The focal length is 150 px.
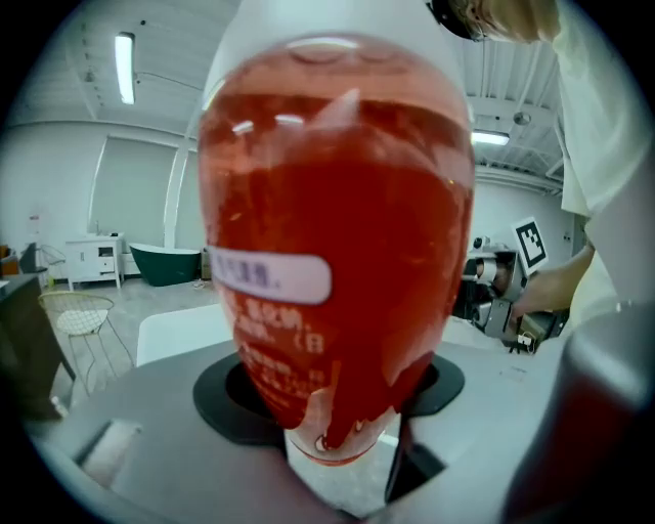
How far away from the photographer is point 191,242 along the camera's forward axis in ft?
8.267

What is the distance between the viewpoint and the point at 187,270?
209.8cm

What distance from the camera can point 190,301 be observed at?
1627mm

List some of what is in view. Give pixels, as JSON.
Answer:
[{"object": "red bottle", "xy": [337, 256]}]

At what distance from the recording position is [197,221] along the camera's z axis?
251.9 centimetres

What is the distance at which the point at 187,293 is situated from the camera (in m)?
1.787
